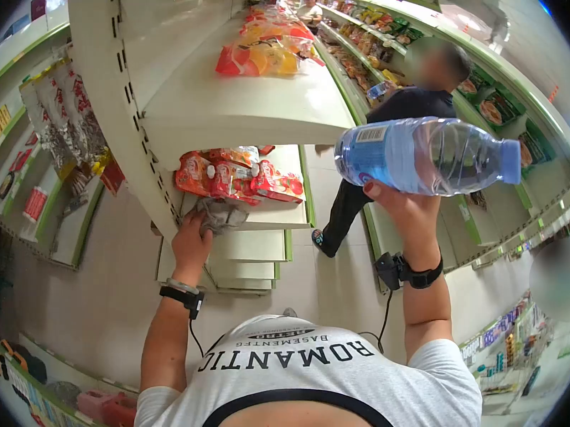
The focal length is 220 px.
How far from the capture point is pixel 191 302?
15.60 inches

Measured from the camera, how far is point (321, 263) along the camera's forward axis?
1.563 metres

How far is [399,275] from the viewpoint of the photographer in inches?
11.22

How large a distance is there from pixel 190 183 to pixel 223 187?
0.075 metres

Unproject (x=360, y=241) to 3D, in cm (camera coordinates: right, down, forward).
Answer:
(62.8, 23.4, 173.1)

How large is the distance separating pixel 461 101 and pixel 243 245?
133.2 cm

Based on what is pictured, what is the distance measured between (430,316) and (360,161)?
0.293 meters

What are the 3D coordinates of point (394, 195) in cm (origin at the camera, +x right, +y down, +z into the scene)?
(10.6, -1.7, 19.2)

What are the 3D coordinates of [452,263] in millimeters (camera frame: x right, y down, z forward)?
(1155, 343, 1149)

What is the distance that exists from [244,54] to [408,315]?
54.9cm

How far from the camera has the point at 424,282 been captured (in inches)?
10.09

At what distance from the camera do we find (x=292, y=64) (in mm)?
339

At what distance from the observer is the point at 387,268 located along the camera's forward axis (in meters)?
0.280

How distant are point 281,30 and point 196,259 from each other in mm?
641

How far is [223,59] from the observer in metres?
0.318

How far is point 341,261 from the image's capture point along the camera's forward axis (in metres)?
1.595

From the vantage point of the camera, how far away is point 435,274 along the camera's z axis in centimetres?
24.8

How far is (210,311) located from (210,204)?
102.2cm
